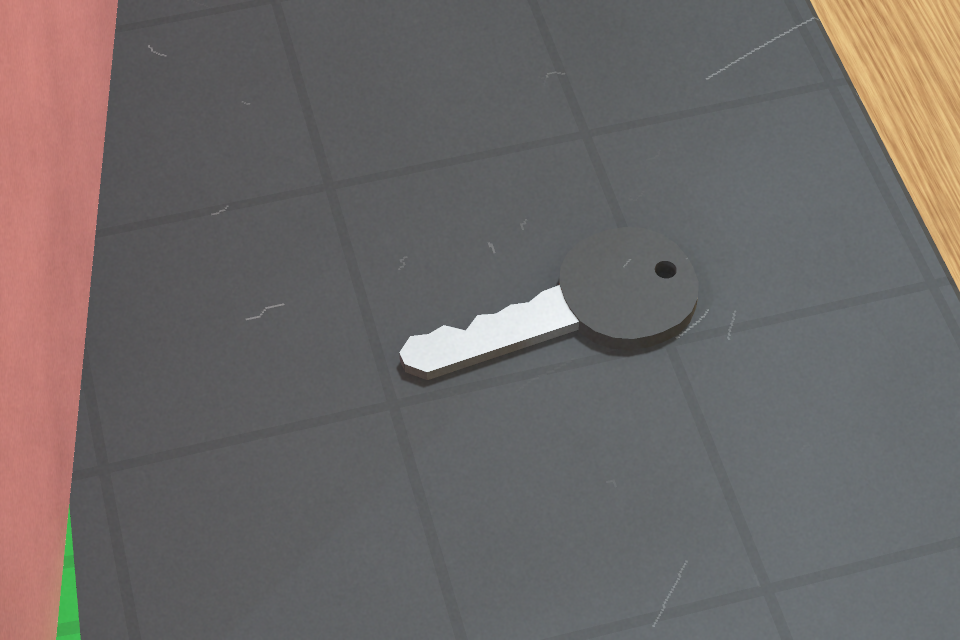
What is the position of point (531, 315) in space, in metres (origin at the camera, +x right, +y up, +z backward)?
(0.009, 0.001, -0.340)

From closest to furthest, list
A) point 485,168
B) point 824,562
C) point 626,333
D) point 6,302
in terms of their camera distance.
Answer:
1. point 6,302
2. point 824,562
3. point 626,333
4. point 485,168

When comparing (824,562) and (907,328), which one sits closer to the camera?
(824,562)

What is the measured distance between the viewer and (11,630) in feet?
0.898

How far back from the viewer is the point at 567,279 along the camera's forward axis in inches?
13.54

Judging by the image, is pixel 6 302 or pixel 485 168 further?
pixel 485 168

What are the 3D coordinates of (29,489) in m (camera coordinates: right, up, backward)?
(-0.068, -0.026, -0.289)

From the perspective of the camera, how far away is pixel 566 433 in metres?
0.329

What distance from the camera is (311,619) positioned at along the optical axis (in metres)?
0.308

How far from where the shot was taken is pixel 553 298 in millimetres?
342

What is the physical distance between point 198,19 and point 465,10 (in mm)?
54

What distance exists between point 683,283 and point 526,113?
5.2cm

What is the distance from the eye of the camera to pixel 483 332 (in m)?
0.338

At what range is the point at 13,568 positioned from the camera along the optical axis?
0.276 metres

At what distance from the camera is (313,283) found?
34.7cm

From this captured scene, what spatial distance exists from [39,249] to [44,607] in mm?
56

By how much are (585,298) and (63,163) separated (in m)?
0.094
